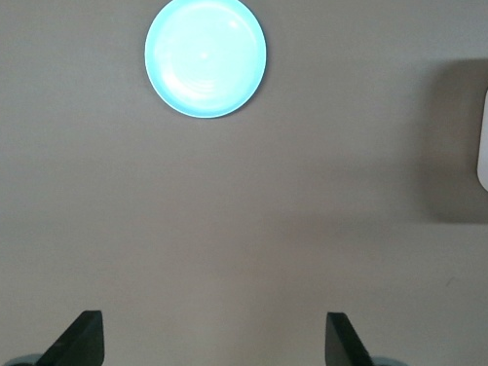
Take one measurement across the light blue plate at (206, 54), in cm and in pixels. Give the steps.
Actual size: about 18.4 cm
Edge pixels: (145, 54), (266, 54)
Size in the image = 266 - 145 = 121 px
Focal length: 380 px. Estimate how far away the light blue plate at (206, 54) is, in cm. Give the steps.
Distance from the camera = focal length * actual size / size in the image = 380 * 18.4 / 121 = 57.8 cm
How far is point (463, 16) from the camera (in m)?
0.557
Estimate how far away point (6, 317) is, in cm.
68.9
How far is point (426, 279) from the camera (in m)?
0.635
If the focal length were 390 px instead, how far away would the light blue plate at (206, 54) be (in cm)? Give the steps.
Distance from the camera = focal length * actual size / size in the image = 390 * 18.4 / 121 = 59.3 cm
